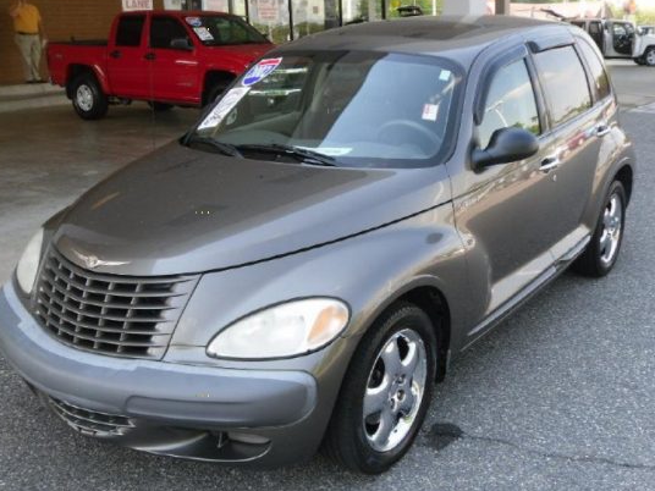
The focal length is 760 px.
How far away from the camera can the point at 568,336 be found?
14.6 ft

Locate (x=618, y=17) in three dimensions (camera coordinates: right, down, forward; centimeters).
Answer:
(1431, -1118, 3736)

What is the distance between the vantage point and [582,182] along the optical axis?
471 cm

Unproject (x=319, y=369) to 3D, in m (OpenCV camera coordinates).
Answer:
(-0.03, 0.44, 2.67)

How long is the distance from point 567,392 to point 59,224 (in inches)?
101

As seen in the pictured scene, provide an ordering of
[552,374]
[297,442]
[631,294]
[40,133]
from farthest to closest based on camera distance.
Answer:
[40,133], [631,294], [552,374], [297,442]

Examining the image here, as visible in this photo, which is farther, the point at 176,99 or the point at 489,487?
the point at 176,99

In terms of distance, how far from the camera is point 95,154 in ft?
34.0

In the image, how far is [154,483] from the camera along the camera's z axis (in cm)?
311

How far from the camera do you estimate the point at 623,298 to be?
16.4 ft

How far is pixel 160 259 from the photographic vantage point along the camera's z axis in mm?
2779

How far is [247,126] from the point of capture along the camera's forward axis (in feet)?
13.5

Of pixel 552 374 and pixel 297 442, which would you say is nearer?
pixel 297 442

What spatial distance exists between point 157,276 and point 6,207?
5418 mm

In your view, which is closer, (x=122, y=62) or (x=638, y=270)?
(x=638, y=270)

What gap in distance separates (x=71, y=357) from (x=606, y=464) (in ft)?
7.25

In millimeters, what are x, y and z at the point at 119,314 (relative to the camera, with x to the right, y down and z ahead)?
(-757, 251, 2780)

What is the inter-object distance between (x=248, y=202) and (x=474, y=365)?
1.70 meters

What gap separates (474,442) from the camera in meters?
3.36

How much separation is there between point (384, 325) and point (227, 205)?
80cm

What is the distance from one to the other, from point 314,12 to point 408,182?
20.4 m

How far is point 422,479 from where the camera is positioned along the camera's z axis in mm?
3106

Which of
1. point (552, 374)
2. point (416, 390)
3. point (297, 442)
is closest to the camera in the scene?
point (297, 442)
